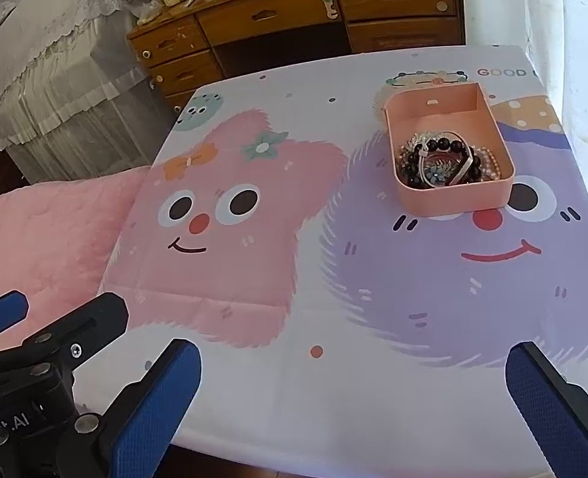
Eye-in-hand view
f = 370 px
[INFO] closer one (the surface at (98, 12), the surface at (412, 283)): the surface at (412, 283)
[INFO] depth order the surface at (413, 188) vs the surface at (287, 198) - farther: the surface at (287, 198)
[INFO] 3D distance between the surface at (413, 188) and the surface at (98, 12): 156cm
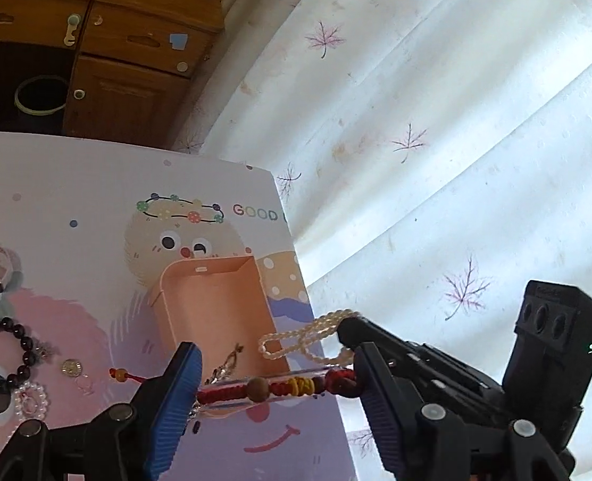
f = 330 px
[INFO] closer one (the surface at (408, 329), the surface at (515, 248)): the surface at (515, 248)
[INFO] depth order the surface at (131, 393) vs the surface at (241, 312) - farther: the surface at (241, 312)
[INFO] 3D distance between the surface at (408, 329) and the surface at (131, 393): 33cm
